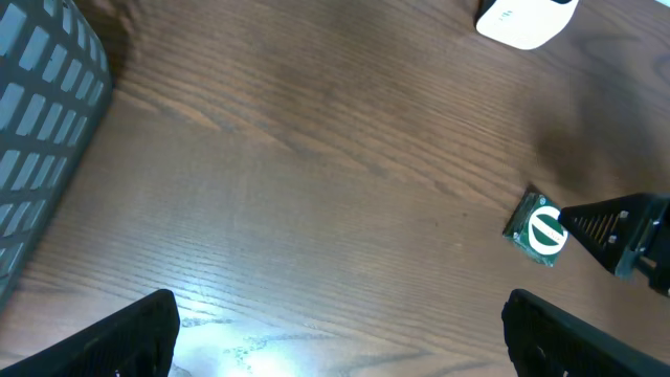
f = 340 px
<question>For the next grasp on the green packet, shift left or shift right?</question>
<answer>right</answer>
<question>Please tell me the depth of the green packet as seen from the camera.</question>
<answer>0.392 m</answer>
